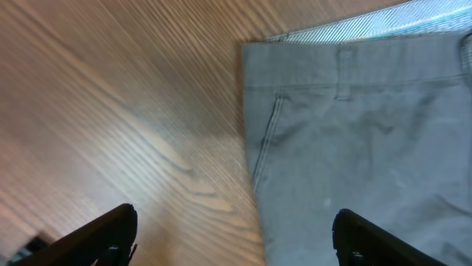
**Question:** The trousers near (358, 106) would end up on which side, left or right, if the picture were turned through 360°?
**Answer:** Right

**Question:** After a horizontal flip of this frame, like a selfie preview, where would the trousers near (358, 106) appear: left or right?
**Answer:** Left

